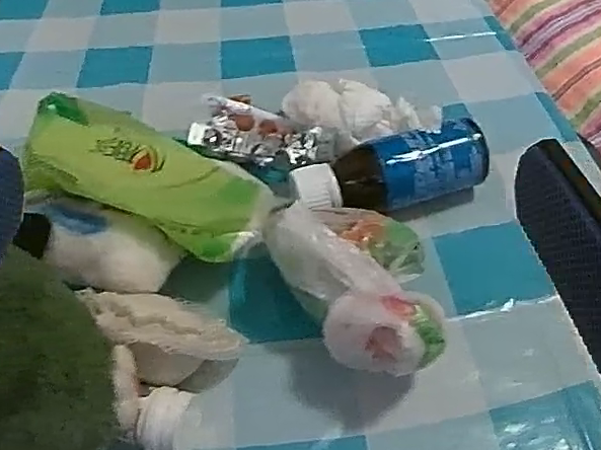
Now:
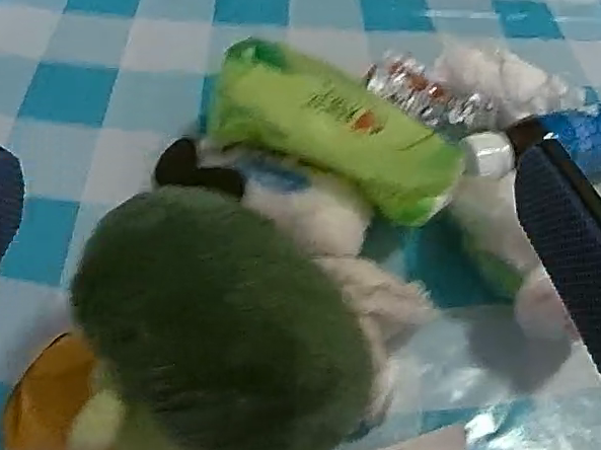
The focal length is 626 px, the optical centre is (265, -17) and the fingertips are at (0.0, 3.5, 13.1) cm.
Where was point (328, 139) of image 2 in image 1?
[113, 181]
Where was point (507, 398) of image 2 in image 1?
[338, 433]
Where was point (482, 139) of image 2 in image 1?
[311, 170]
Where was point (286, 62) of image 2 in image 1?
[82, 113]
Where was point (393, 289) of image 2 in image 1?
[172, 322]
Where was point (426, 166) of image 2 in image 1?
[212, 202]
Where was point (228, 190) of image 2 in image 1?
[29, 234]
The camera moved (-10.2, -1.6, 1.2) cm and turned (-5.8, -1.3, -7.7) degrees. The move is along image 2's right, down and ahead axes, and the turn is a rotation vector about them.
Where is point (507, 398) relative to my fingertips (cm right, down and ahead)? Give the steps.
Match in image 1: (338, 433)
Lens distortion: too large to triangulate
Estimated depth ~ 22.6 cm
Right of the camera ~ 11.2 cm
Down from the camera ~ 19.2 cm
Offset = (right, down, depth) - fingertips = (11.2, 19.2, 22.6) - (0.0, 3.5, 13.1) = (11.2, 15.7, 9.5) cm
Would closing now pinch that exact spot? no
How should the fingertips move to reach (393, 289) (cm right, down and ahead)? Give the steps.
Match in image 1: (172, 322)
Lens distortion: too large to triangulate
Estimated depth ~ 23.2 cm
Right of the camera ~ 5.3 cm
Down from the camera ~ 12.6 cm
Offset = (right, down, depth) - fingertips = (5.3, 12.6, 23.2) - (0.0, 3.5, 13.1) = (5.3, 9.1, 10.1) cm
Would closing now pinch that exact spot? no
